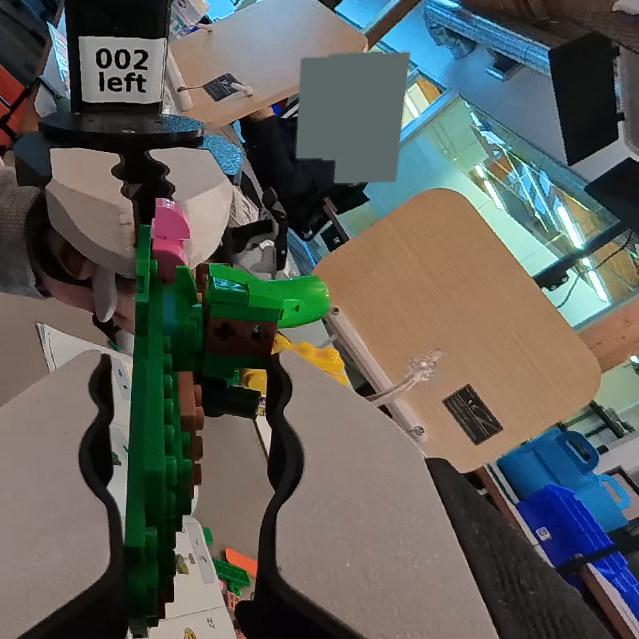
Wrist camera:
Which would the camera see as farther away: pixel (191,1) or pixel (429,238)? Answer: pixel (191,1)
What depth would a depth sensor at the camera report for pixel (500,397)? Answer: approximately 75.9 cm
Of pixel (182,2) and pixel (394,375), which has the smaller depth? Answer: pixel (394,375)
Range to pixel (267,114)? Answer: approximately 239.0 cm
Estimate the camera's range to pixel (32,544). Answer: approximately 6.6 cm
How far is it from pixel (500,397) over to pixel (191,1)? Answer: approximately 105.9 cm
